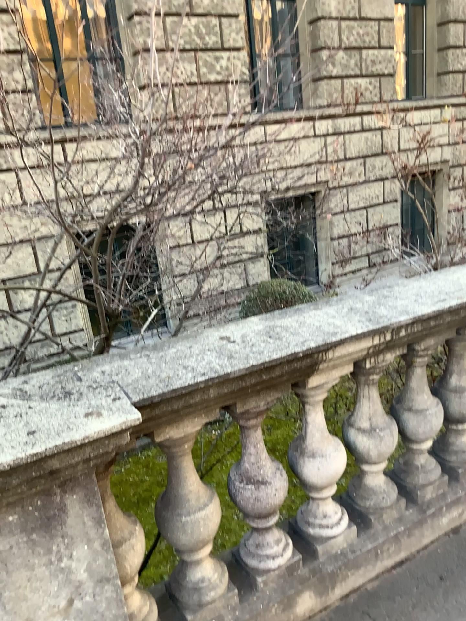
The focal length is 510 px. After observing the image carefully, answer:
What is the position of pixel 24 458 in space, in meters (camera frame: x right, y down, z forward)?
(-0.41, 0.31, 1.02)

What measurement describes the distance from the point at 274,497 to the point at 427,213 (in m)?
1.91

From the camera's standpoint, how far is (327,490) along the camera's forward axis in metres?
1.83

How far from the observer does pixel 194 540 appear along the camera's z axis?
1521 mm

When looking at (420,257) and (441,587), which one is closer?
(441,587)

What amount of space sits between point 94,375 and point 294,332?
23.0 inches

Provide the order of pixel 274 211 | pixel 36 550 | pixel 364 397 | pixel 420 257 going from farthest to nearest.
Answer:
pixel 420 257 > pixel 274 211 > pixel 364 397 > pixel 36 550

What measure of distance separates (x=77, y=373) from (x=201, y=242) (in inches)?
26.5

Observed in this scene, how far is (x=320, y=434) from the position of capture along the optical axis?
1.76 m

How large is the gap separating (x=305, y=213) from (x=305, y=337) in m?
1.02

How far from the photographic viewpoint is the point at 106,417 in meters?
1.12

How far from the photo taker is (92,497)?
123cm

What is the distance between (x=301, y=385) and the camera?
1597mm

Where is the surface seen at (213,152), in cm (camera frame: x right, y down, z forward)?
(-7, -54, 184)

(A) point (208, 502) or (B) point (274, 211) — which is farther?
(B) point (274, 211)

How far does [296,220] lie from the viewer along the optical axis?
2.38 m

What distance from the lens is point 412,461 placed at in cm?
203

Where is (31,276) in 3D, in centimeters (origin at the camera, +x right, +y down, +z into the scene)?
(-68, -9, 175)

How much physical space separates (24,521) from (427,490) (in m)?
1.58

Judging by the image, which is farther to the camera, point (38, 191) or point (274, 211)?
point (274, 211)

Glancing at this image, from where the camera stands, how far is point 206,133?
1894 mm

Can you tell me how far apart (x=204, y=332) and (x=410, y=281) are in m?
0.86

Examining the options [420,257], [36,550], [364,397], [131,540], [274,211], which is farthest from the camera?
[420,257]
